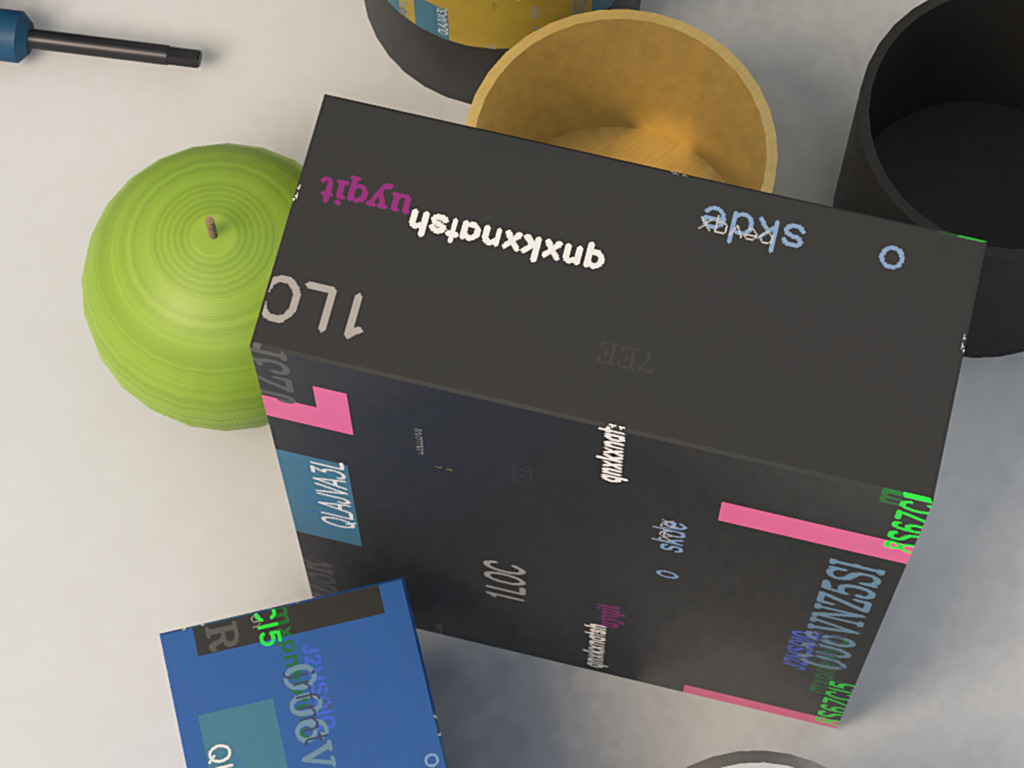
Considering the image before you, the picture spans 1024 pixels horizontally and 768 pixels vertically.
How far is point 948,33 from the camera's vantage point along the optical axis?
0.845m

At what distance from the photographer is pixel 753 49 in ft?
2.964

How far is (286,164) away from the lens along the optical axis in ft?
2.698

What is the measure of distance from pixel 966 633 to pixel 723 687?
0.250ft

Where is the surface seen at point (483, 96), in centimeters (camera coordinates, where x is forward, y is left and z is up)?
(81.5, 0.8, 8.1)

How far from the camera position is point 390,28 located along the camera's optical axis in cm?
88.2

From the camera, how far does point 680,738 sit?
32.60 inches

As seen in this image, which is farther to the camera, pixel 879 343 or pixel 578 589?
pixel 578 589

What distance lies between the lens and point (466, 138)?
0.662 meters

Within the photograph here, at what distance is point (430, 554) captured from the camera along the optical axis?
0.764m

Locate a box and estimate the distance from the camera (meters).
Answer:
(608, 404), 0.639 meters

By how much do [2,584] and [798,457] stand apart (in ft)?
0.985

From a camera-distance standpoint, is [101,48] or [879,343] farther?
[101,48]

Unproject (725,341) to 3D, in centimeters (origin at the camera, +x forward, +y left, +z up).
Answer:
(64.4, -4.7, 0.9)

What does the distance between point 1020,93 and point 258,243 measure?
0.243 m

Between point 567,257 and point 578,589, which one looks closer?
point 567,257

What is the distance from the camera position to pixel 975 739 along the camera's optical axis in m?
0.828

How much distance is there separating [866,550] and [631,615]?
11.3cm
